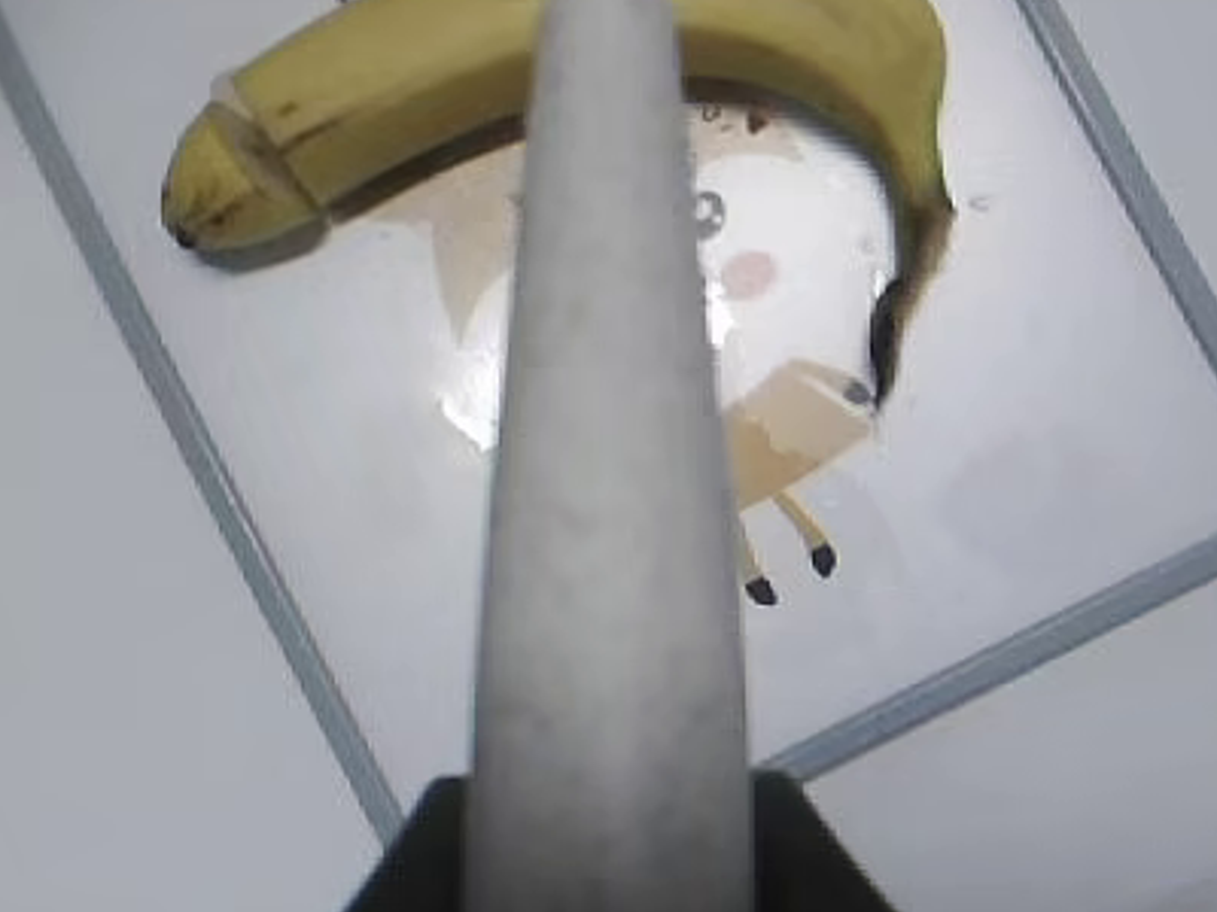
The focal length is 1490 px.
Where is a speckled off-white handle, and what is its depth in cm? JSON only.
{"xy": [606, 895], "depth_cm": 8.8}
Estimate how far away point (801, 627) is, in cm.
33.8
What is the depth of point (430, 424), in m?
0.346
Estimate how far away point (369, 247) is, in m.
0.347
